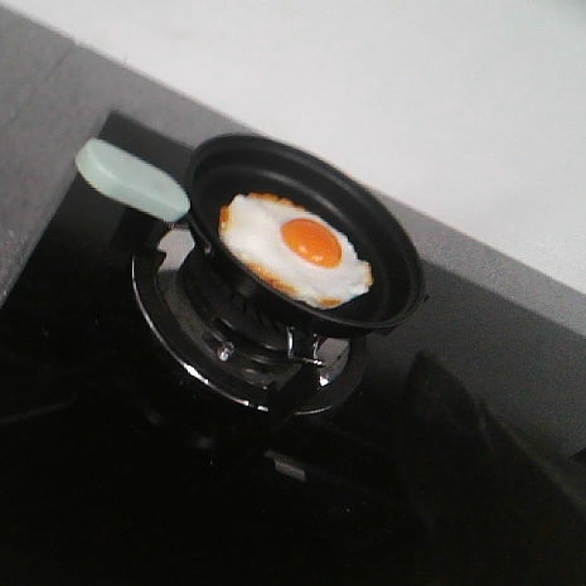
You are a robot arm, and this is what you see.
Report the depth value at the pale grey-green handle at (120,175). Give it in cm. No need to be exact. 28cm
